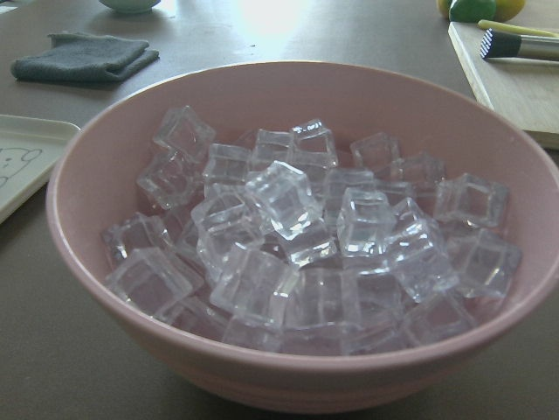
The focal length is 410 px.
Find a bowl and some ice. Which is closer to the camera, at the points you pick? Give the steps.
Bowl: at (360, 101), depth ≈ 24.0 cm
Ice: at (474, 200), depth ≈ 18.6 cm
Comparison: 18.6 < 24.0
Closer to the camera: ice
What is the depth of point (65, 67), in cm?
45.2
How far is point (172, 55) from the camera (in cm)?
52.5
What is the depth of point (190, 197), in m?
0.226
